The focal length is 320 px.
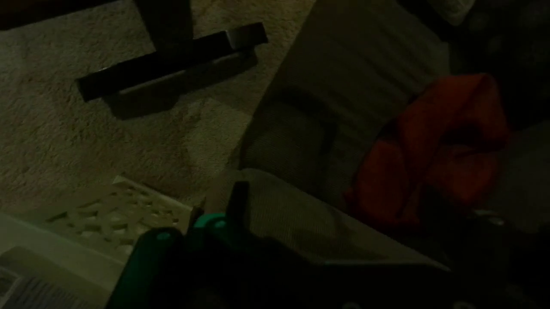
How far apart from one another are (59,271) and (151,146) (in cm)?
79.0

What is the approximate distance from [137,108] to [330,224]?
840 millimetres

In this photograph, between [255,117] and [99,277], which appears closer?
[99,277]

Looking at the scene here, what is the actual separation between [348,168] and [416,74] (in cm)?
36.1

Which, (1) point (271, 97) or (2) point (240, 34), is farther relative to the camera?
(2) point (240, 34)

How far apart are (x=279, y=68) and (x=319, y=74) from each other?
115mm

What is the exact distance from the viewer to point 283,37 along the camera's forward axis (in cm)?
127.0

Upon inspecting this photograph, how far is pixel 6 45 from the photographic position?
3.414ft

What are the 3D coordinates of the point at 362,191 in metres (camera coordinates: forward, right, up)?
(0.832, 0.225, -0.094)

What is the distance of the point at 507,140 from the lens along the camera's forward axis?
0.82 metres

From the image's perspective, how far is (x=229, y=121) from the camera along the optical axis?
3.979 ft

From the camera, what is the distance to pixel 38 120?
3.503 ft

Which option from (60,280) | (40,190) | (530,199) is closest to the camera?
(60,280)

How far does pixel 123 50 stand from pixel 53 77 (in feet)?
0.80

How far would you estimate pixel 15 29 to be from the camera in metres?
1.04

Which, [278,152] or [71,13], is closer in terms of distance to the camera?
[278,152]

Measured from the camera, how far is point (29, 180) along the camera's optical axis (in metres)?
1.07

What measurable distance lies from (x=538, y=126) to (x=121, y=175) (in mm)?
1256

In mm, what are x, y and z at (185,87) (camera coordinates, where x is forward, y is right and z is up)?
(1168, -341, 256)

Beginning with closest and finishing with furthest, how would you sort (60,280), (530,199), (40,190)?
1. (60,280)
2. (530,199)
3. (40,190)

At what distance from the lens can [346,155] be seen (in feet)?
2.86

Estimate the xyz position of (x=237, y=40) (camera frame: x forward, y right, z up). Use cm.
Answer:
(110.9, -14.0, 40.8)

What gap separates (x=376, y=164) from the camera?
2.767ft
